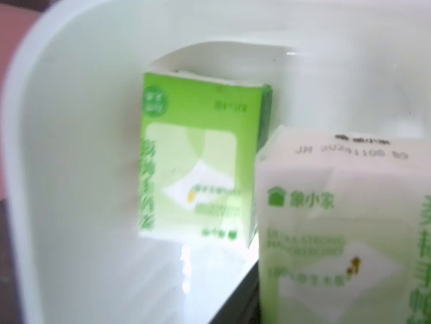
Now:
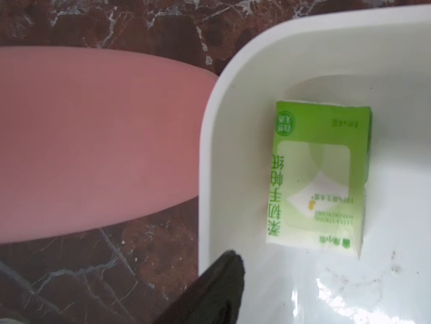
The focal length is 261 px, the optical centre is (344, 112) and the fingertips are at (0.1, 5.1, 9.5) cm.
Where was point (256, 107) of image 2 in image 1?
[110, 80]
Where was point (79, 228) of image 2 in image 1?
out of view
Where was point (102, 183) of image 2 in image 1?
out of view
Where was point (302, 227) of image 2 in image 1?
[181, 221]
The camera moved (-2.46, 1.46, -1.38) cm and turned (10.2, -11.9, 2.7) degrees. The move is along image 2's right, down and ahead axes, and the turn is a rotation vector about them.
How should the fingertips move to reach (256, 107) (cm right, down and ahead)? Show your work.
In image 1: (110, 80)
Lens distortion: small
Without the rotation = (110, 80) rotated by (-10.2, 11.9, -2.7) degrees = (194, 136)
Shift in x = 194 - 256 = -62 px
Pixels from centre = 194 - 344 = -150 px
Depth = (focal length · move right - pixels from centre · move ahead) / shift = (261 · (-2.46) - (-150) · (-1.38)) / (-62) = (-642.06 - 207) / (-62) = -849.06 / (-62) = 13.7 cm
Right of the camera = (x - centre x) · depth / focal length = (256 - 344) · 13.7 / 261 = -4.6 cm
Down from the camera = (y - centre y) · depth / focal length = (107 - 112) · 13.7 / 261 = -0.3 cm
Offset = (right, down, depth) - fingertips = (-4.6, -0.3, 13.7) - (0.1, 5.1, 9.5) = (-4.7, -5.4, 4.2) cm
Would closing now pinch that exact spot? no
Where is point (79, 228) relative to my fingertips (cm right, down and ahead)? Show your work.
In image 1: out of view, so can't triangulate
Depth ≈ 10.4 cm
Right of the camera ≈ -10.6 cm
Down from the camera ≈ 4.3 cm
Offset = (right, down, depth) - fingertips = (-10.6, 4.3, 10.4) - (0.1, 5.1, 9.5) = (-10.7, -0.8, 0.9) cm
Would closing now pinch that exact spot? no
